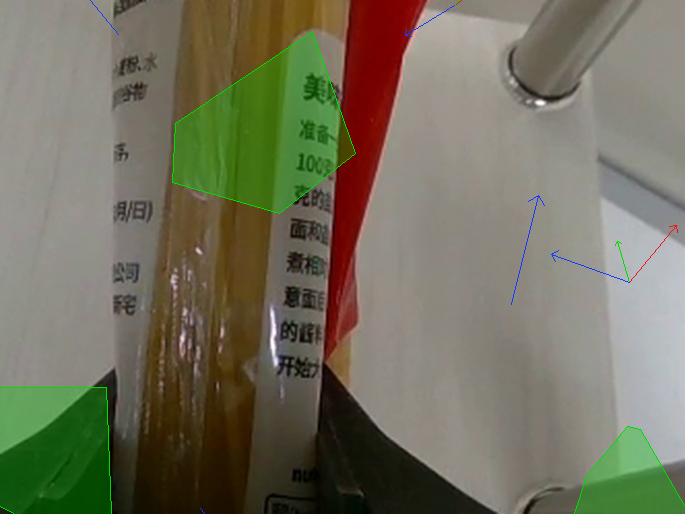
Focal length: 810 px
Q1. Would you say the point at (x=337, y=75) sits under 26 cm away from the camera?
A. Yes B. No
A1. A

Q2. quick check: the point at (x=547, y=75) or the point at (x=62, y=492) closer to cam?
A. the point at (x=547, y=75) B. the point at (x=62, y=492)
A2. B

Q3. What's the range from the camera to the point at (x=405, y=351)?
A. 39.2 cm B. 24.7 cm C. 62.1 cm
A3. B

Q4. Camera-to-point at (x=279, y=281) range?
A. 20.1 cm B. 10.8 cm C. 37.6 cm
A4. B

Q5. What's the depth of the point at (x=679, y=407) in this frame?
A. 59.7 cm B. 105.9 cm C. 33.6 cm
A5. C

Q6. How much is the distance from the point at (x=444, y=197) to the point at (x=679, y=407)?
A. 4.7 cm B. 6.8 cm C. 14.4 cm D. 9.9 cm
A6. C

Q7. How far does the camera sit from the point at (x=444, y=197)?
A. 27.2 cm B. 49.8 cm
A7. A

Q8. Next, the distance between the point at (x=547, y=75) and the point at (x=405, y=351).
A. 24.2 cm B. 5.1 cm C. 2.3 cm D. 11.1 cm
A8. D

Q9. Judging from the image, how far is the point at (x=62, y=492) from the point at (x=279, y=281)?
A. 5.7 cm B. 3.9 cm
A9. B

